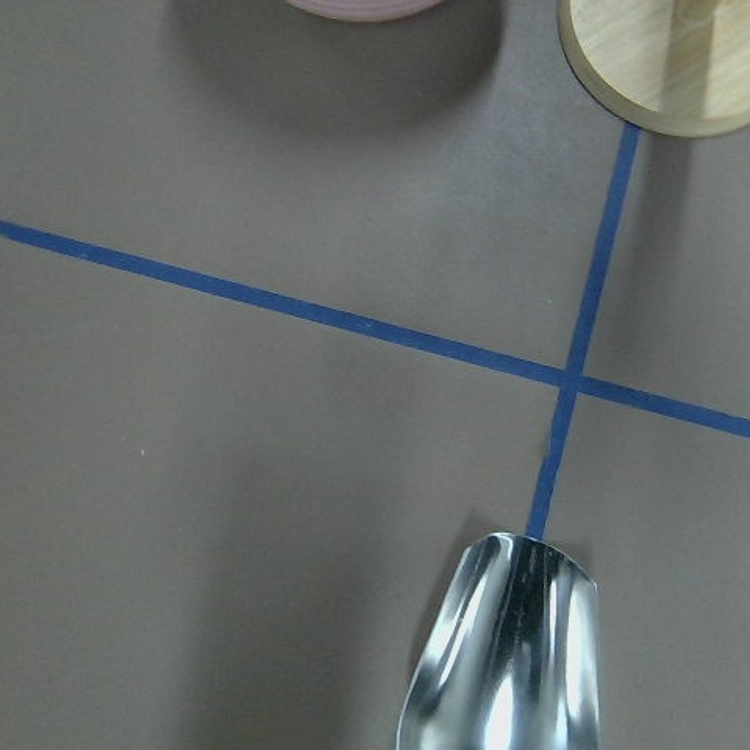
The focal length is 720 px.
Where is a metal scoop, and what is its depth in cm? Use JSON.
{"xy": [505, 678], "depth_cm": 35.5}
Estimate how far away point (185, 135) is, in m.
0.427
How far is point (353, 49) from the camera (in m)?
0.435
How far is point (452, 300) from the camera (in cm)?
41.1
